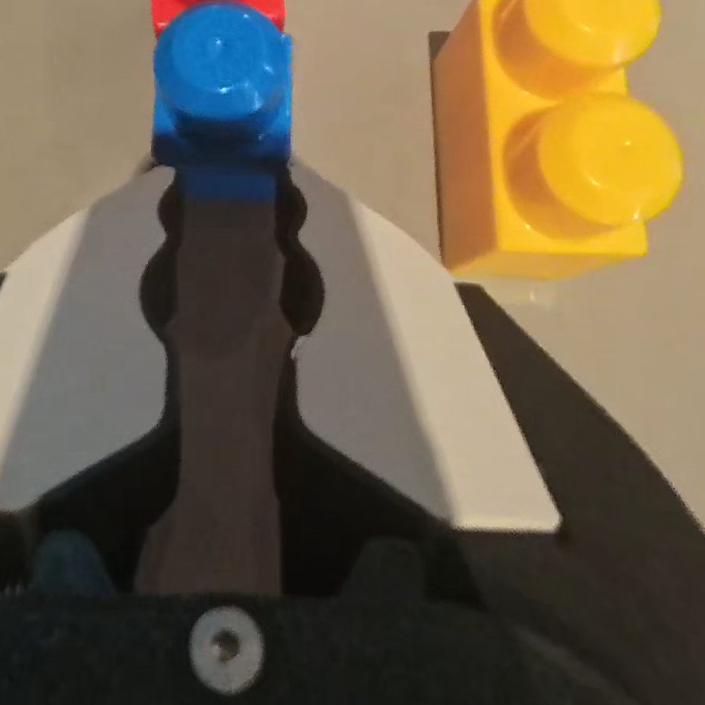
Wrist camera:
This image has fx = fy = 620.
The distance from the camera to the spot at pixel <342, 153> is 17.1 cm.
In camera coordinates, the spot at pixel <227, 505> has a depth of 16.4 cm.
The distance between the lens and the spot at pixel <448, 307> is 9.5 cm.
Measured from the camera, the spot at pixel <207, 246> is 16.4 cm away.
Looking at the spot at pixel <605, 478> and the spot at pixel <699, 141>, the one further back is the spot at pixel <699, 141>.
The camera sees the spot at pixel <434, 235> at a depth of 17.5 cm.
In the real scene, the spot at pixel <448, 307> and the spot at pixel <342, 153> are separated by 9.3 cm, point to point.
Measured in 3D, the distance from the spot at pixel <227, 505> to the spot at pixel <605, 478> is 10.7 cm.
